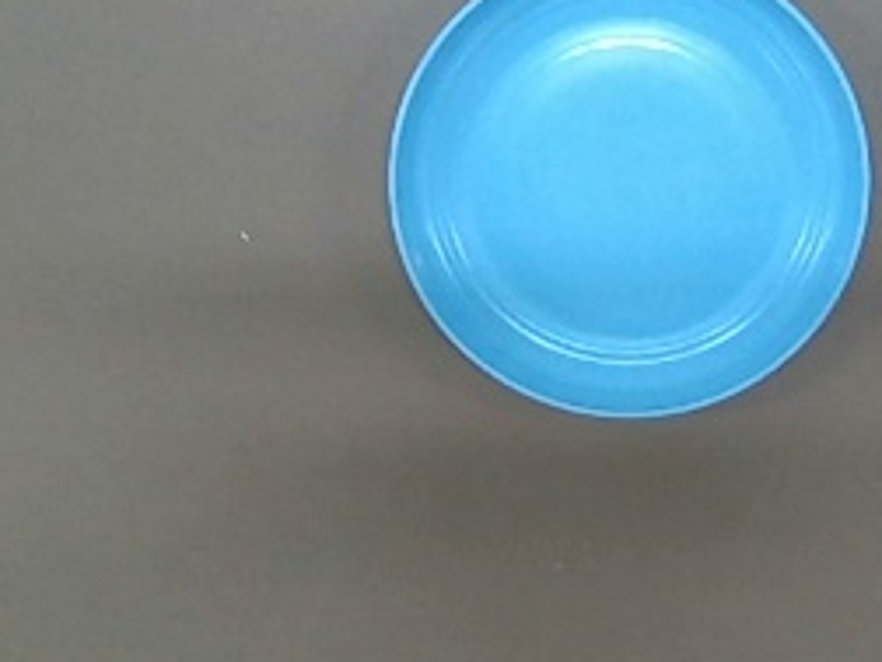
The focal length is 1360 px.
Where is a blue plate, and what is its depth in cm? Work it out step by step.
Pixel: (631, 176)
Opposite edges: (461, 11), (797, 348)
Span in pixels = sqrt((797 - 461)^2 + (348 - 11)^2) = 476 px
Real span ≈ 19.7 cm
Distance = focal length * real span / span in pixels = 1360 * 19.7 / 476 = 56.3 cm
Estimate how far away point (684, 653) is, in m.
0.616
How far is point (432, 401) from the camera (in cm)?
59.8
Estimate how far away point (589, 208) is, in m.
0.575
